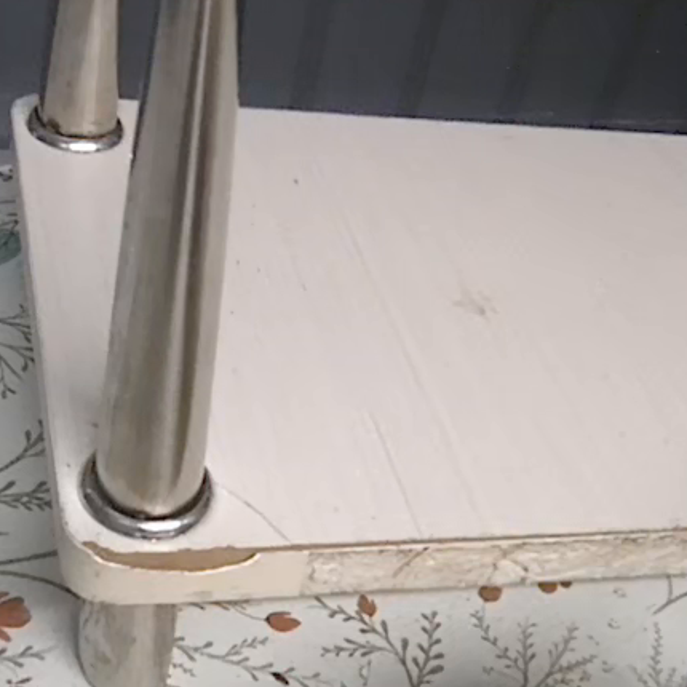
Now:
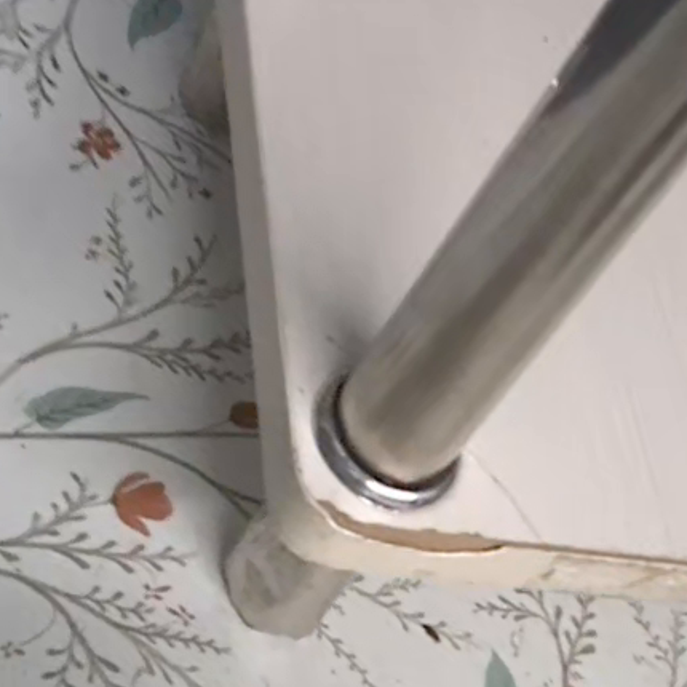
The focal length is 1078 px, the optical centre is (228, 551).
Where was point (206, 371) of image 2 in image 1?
hidden
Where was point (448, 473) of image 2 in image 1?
[198, 503]
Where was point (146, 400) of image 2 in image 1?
[4, 535]
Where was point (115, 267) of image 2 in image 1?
out of view
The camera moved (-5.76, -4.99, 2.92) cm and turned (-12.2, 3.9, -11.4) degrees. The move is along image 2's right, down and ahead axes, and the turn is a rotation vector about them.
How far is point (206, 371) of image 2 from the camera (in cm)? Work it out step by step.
In image 1: hidden, so can't triangulate
Depth ≈ 28.6 cm
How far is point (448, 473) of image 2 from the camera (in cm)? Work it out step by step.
In image 1: (198, 503)
Lens distortion: small
Corrected for the turn = (198, 503) rotated by (12.2, -3.9, 11.4) degrees = (156, 255)
Shift in x = 156 - 448 = -292 px
Pixels from centre = 156 - 228 = -72 px
Depth = (focal length · move right - pixels from centre · move ahead) / shift = (1078 · (-5.76) - (-72) · 2.92) / (-292) = (-6209.28 - (-210.24)) / (-292) = -5999.04 / (-292) = 20.5 cm
